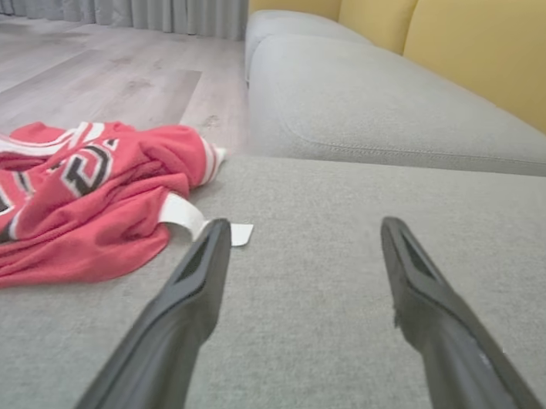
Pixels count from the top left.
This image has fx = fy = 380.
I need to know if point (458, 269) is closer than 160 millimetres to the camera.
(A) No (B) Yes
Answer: (A)
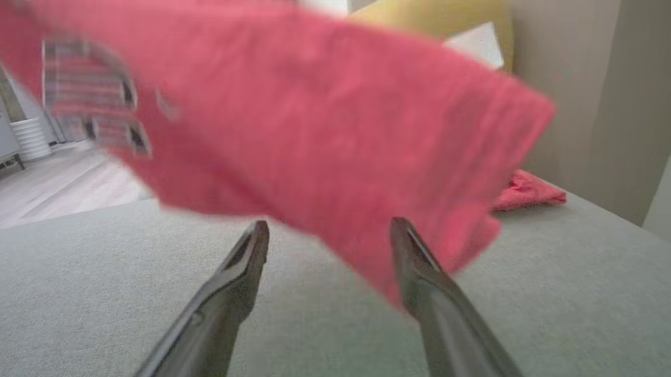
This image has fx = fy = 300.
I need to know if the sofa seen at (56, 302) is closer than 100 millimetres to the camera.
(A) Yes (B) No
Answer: (B)
